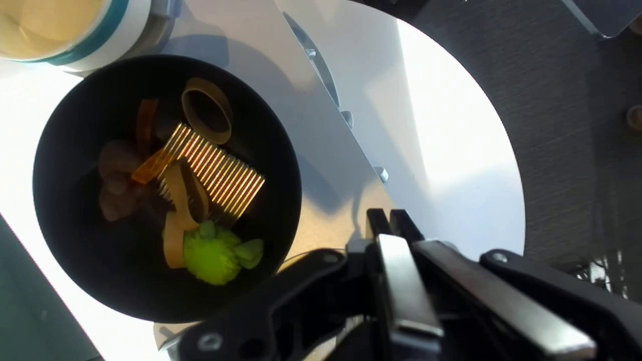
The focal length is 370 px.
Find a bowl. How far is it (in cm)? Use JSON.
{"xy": [108, 252], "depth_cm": 26.2}
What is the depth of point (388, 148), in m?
0.77
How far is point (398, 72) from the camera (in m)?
0.75
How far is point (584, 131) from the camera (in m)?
1.55
